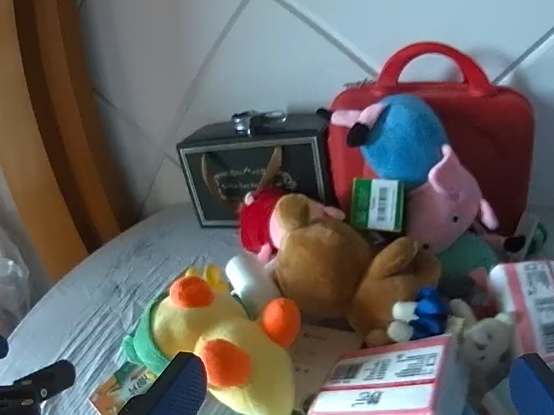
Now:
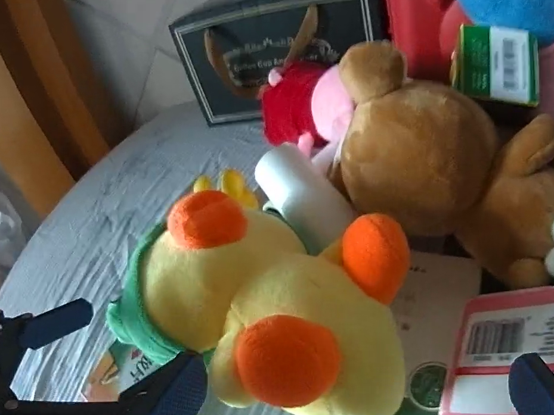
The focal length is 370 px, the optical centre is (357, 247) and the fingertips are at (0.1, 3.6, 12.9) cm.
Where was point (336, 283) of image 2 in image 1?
[255, 332]
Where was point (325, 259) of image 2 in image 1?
[256, 322]
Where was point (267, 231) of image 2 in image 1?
[225, 303]
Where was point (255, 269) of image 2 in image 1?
[214, 321]
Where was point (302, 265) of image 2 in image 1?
[239, 322]
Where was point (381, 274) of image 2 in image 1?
[280, 330]
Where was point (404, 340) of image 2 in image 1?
[297, 373]
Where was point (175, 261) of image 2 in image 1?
[172, 312]
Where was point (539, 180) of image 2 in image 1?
[391, 281]
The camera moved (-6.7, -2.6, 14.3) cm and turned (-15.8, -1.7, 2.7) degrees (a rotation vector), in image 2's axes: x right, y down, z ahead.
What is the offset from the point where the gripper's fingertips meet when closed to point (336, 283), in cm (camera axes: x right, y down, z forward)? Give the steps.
Same point in image 1: (255, 332)
Lens distortion: too large to triangulate
Estimated depth ≈ 16.5 cm
Right of the camera = (x − centre x) × depth ÷ focal length = (336 − 357) × 16.5 ÷ 370 = -0.9 cm
Down from the camera = (y − centre y) × depth ÷ focal length = (283 − 247) × 16.5 ÷ 370 = 1.6 cm
Offset = (right, down, depth) − fingertips = (-0.9, 1.6, 16.5) − (0.1, 3.6, 12.9) = (-1.0, -2.0, 3.6) cm
Between the fingers? no
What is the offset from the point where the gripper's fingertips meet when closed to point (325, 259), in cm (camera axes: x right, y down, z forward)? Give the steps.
Same point in image 1: (256, 322)
Lens distortion: too large to triangulate
Estimated depth ≈ 17.9 cm
Right of the camera = (x − centre x) × depth ÷ focal length = (325 − 357) × 17.9 ÷ 370 = -1.5 cm
Down from the camera = (y − centre y) × depth ÷ focal length = (259 − 247) × 17.9 ÷ 370 = 0.6 cm
Offset = (right, down, depth) − fingertips = (-1.5, 0.6, 17.9) − (0.1, 3.6, 12.9) = (-1.6, -3.0, 5.0) cm
Between the fingers? no
